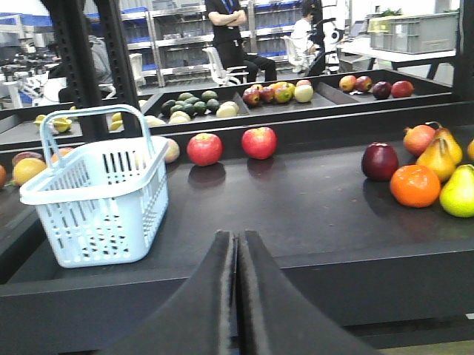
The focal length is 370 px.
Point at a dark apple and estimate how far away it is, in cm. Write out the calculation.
Location: (379, 158)
Endpoints: (379, 142), (379, 180)
Span in pixels = 180 - 142 = 38 px
True span: about 8.3 cm
Depth = focal length * true span / span in pixels = 370 * 8.3 / 38 = 80.8 cm
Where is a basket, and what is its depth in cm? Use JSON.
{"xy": [99, 199], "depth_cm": 54.7}
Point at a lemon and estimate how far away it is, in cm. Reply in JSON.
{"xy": [28, 168], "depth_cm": 97.0}
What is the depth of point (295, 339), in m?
0.06
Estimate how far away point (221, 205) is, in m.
0.78
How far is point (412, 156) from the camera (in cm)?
92.0
